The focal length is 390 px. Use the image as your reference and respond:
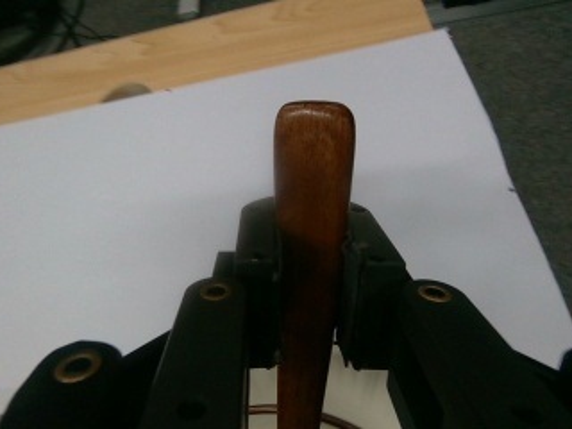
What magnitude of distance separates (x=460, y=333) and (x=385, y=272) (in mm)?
17

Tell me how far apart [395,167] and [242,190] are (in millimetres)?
93

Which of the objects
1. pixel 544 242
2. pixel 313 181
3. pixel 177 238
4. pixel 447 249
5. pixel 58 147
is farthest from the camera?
pixel 544 242

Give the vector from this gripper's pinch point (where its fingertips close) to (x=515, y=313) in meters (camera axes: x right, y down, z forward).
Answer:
(0.106, 0.041, 0.077)

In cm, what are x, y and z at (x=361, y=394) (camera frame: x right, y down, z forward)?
(3.6, 8.5, 18.6)

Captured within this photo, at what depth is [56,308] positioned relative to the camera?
225mm

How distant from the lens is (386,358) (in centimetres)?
8.0

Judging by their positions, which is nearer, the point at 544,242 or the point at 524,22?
the point at 544,242

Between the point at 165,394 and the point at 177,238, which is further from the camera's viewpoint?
the point at 177,238

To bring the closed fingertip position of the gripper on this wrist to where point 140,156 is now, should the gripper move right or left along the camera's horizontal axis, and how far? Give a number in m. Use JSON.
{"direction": "left", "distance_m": 0.104}

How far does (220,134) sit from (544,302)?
0.674 ft

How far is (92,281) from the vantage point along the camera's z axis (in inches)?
9.04

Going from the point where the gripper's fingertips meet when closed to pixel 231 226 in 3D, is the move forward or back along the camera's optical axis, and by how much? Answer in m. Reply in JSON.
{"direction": "forward", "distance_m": 0.119}

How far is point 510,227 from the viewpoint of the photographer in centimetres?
20.7

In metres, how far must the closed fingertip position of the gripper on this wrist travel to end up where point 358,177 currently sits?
0.130

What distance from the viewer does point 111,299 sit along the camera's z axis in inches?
8.77

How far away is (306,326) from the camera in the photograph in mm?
90

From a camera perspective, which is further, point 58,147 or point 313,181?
point 58,147

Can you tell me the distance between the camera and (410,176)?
22.8 centimetres

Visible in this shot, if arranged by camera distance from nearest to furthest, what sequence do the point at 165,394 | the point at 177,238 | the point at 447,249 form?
1. the point at 165,394
2. the point at 447,249
3. the point at 177,238

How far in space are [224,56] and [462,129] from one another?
0.649ft

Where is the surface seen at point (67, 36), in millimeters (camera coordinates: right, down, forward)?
(-810, -658, 1382)

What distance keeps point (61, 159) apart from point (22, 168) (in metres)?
0.033

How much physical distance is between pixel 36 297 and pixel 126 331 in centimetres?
6.8

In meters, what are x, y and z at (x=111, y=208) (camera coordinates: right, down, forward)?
(-0.115, -0.004, 0.250)

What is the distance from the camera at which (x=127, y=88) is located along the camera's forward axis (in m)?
0.327

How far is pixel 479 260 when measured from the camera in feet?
0.663
